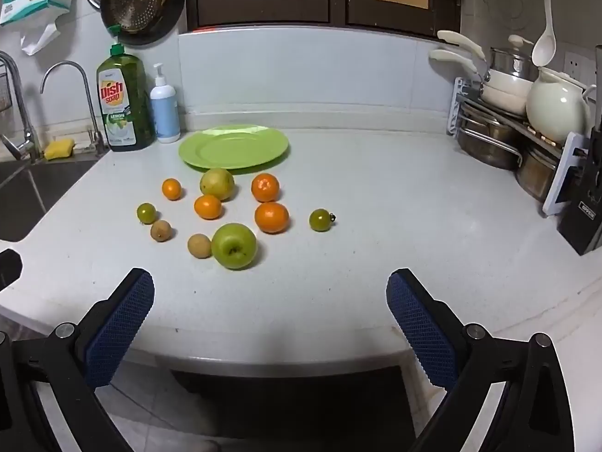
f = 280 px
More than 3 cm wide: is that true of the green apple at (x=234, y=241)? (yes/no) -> Yes.
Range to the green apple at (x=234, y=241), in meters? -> About 0.289 m.
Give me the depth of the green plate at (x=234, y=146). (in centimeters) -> 59.6 cm from the camera.
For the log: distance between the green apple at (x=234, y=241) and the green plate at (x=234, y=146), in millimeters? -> Looks like 340 mm.
